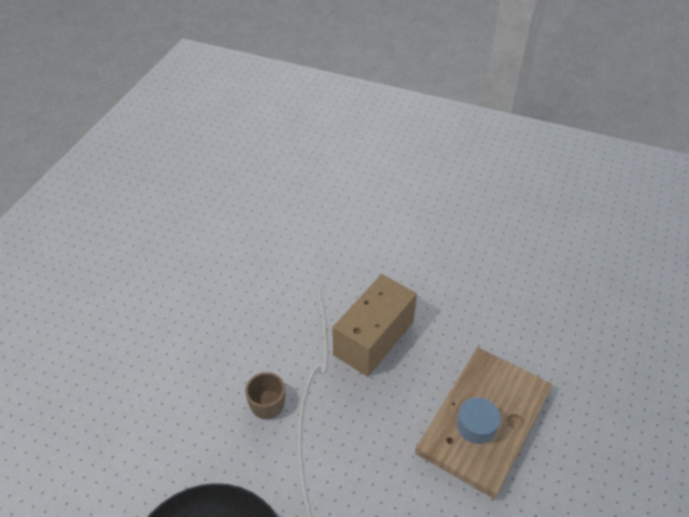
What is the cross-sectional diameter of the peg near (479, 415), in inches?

2 in

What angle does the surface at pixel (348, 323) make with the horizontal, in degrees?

1 degree

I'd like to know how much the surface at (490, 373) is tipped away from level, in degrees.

0 degrees

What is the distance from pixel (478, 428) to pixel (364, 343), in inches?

7 in

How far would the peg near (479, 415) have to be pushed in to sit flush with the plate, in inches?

1 in

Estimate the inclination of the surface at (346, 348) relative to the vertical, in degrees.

0 degrees

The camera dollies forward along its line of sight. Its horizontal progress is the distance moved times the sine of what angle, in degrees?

41 degrees

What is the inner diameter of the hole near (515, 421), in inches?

1 in

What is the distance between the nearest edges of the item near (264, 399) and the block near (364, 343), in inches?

4 in

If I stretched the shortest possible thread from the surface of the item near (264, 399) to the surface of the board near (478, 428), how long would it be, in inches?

7 in

